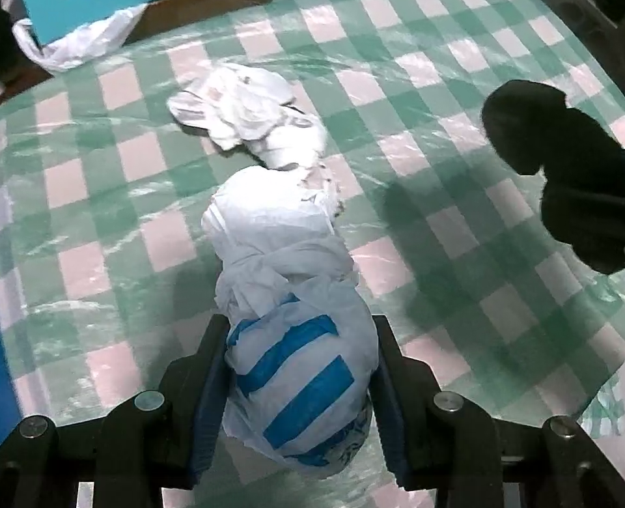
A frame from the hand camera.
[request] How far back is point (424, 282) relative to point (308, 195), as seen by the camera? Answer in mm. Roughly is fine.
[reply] 135mm farther.
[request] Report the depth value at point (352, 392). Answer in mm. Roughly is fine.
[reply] About 87mm from the camera.
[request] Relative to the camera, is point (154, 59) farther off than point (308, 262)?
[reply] yes
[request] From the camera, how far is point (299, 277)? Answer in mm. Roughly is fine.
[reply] Its depth is about 104mm.
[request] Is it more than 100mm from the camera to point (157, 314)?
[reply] yes
